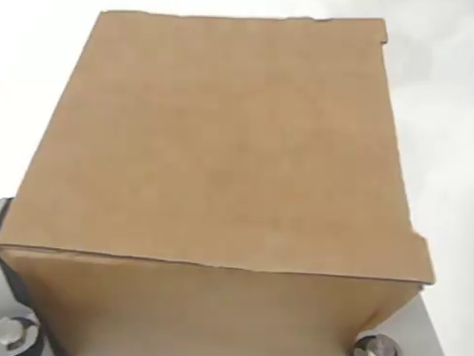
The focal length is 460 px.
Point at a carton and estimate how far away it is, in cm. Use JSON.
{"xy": [216, 189], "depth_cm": 8.8}
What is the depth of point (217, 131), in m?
0.098
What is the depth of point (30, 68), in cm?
26.8
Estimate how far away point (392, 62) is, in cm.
26.6
